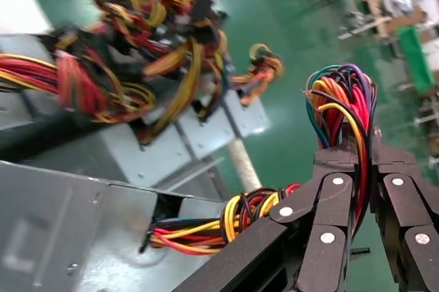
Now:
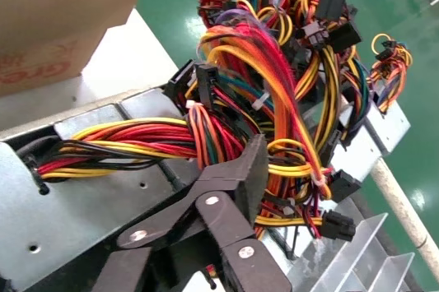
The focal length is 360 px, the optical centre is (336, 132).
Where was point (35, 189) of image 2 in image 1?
out of view
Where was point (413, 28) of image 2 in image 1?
[322, 56]
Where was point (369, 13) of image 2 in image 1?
[281, 34]
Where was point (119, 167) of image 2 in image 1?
out of view
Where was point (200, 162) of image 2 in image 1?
[61, 100]
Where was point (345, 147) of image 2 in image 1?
[201, 123]
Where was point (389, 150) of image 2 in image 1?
[243, 135]
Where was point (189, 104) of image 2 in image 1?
[59, 52]
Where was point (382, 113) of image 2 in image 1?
[243, 105]
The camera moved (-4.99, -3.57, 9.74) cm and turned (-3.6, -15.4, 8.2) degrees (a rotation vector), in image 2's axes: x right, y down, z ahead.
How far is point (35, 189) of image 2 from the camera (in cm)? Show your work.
In image 1: out of view, so can't triangulate
Depth ~ 16.8 cm
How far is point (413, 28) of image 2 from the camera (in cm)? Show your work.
In image 1: (322, 56)
Lens distortion: small
Corrected for the turn = (322, 56) rotated by (3.6, 15.4, -8.2) degrees = (408, 26)
Disparity in x = 408 - 413 = -5 px, too small to triangulate
Depth ~ 335.5 cm
